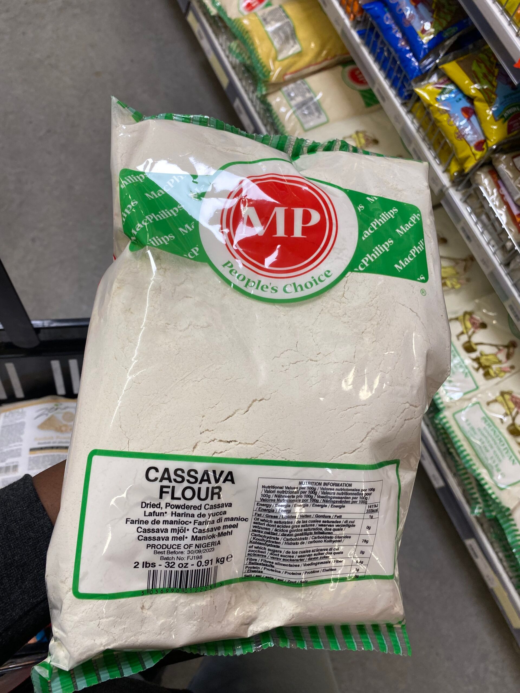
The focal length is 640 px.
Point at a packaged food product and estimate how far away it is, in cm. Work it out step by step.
Location: (336, 111)
Edges: (267, 94), (407, 151)
Span in the image = √((407 - 267)² + (151 - 94)²) = 151 px
Actual span ≈ 14.3 cm
Distance = focal length × actual span / span in the image = 640 × 14.3 / 151 = 60.6 cm
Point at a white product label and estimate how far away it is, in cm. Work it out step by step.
Location: (231, 522)
Edges: (81, 528), (397, 517)
Span in the image = √((397 - 81)² + (528 - 517)²) = 316 px
Actual span ≈ 15.1 cm
Distance = focal length × actual span / span in the image = 640 × 15.1 / 316 = 30.6 cm
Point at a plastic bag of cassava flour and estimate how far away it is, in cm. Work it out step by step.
Location: (249, 400)
Edges: (199, 649), (299, 142)
Span in the image = √((299 - 199)² + (649 - 142)²) = 517 px
Actual span ≈ 25.7 cm
Distance = focal length × actual span / span in the image = 640 × 25.7 / 517 = 31.8 cm
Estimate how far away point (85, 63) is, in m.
0.738
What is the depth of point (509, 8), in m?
0.410
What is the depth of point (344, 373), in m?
0.321
